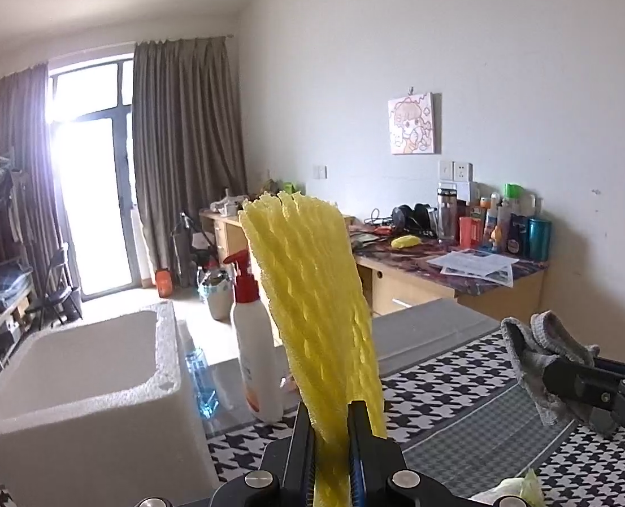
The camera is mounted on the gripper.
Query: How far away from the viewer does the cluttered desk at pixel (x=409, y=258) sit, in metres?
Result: 1.061
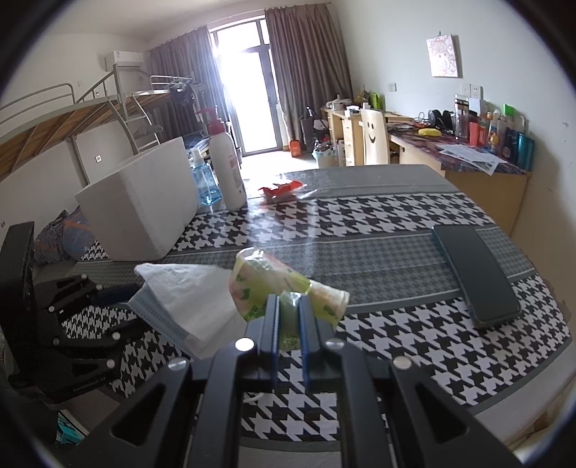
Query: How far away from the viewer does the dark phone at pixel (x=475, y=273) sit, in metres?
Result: 0.181
